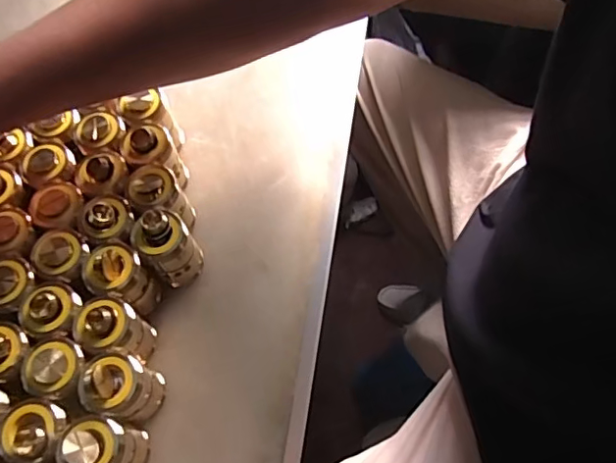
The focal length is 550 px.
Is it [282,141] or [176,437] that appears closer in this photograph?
[176,437]

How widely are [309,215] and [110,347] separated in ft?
0.61

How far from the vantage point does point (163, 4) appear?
12.94 inches

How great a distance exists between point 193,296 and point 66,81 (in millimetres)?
182

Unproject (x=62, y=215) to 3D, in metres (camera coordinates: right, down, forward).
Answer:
(-0.177, -0.012, 0.394)

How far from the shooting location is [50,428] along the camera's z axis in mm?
338

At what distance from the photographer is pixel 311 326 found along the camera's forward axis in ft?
1.37

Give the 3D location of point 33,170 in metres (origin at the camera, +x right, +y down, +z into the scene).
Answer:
(-0.204, -0.046, 0.407)

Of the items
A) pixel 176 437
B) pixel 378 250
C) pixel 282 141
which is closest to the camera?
pixel 176 437

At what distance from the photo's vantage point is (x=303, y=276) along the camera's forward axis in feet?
1.42

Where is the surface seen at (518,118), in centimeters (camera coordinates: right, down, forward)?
(23.4, -12.6, 60.8)

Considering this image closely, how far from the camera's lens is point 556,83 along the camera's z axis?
0.33 m

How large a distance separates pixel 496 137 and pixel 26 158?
1.547 feet

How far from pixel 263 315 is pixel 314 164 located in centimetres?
14.3

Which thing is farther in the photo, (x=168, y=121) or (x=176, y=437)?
(x=168, y=121)

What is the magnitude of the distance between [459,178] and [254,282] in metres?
0.31

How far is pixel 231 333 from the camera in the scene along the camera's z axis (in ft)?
1.37

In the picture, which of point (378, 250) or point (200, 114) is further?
point (378, 250)

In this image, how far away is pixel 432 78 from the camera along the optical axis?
0.68 metres

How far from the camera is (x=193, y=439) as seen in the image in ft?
1.27

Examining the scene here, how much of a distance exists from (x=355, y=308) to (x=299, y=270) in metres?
0.73

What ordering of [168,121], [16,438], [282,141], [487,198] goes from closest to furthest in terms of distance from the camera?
[16,438], [168,121], [282,141], [487,198]

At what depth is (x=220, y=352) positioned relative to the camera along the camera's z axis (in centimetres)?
41.1
